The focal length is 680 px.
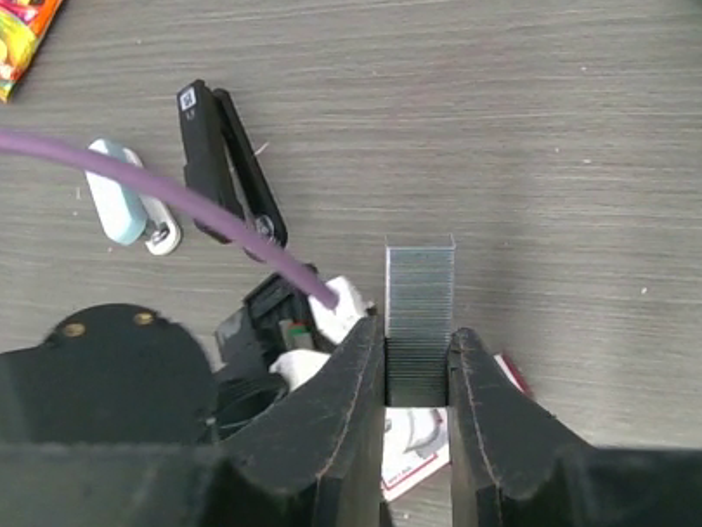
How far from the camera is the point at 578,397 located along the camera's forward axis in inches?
15.97

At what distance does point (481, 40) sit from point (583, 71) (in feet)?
0.26

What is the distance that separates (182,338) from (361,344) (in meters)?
0.12

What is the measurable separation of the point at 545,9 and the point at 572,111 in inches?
3.09

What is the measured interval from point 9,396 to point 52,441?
17 millimetres

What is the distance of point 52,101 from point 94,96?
2.01 inches

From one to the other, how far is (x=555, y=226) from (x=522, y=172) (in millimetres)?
44

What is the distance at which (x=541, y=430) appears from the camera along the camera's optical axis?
0.281 feet

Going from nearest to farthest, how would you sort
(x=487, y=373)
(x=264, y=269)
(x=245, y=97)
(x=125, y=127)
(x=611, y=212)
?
(x=487, y=373), (x=611, y=212), (x=264, y=269), (x=245, y=97), (x=125, y=127)

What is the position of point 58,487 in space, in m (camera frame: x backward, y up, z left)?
(-0.035, -0.011, 0.014)

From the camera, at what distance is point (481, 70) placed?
469mm

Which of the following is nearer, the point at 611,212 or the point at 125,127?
the point at 611,212

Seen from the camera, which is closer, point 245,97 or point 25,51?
point 245,97

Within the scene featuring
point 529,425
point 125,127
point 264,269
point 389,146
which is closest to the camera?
point 529,425

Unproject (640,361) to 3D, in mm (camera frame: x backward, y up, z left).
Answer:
(-392, -59, -174)

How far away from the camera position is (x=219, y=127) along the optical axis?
0.53 metres

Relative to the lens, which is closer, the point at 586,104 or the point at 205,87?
the point at 586,104

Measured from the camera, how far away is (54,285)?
621 mm

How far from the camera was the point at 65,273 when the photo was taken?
61.8cm

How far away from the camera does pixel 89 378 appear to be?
0.693ft

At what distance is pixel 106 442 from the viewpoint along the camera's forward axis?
0.20 metres

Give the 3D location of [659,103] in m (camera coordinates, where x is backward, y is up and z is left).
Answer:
(-0.409, 0.102, -0.195)

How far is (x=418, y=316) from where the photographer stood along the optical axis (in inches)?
4.96
